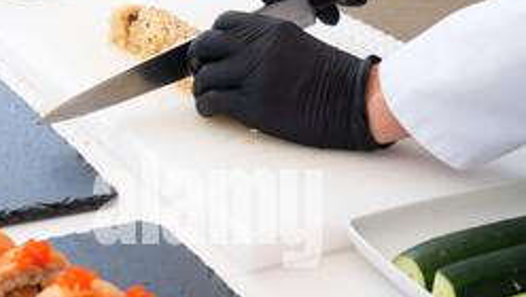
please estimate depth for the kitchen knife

1.28 m

